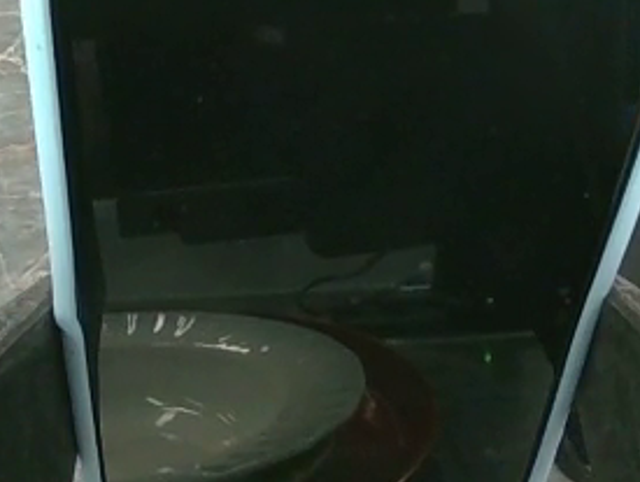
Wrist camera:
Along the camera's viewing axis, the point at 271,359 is 127mm out.
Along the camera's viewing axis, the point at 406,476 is 144mm out.
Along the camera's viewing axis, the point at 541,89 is 102mm out.
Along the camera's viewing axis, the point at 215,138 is 104mm out.
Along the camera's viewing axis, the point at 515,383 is 132mm out.
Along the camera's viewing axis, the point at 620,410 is 120mm out.
